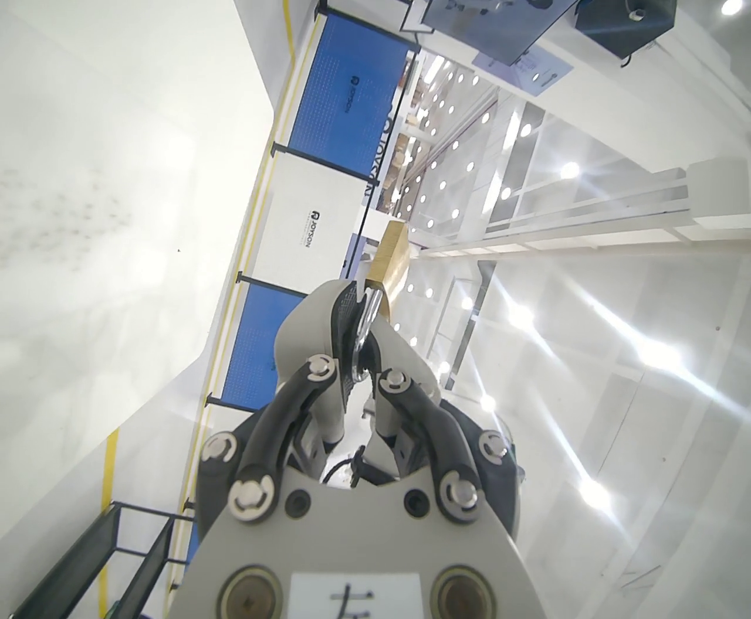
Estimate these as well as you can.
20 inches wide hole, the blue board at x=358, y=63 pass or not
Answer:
No.
